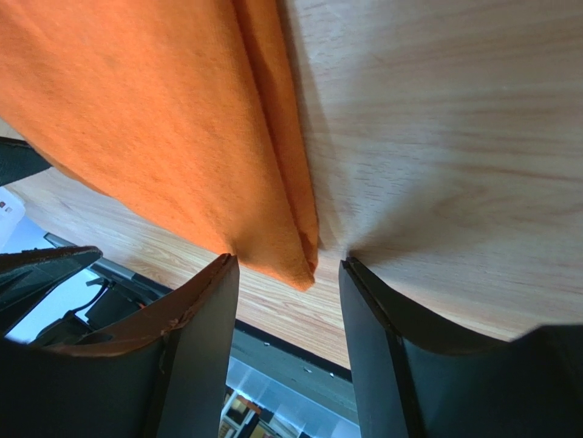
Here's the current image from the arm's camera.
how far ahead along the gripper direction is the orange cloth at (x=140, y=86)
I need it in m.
0.015 meters.
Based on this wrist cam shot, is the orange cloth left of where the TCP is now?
Yes.
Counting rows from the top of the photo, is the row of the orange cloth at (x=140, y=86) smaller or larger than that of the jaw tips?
Smaller.
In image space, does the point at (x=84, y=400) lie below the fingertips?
Yes.
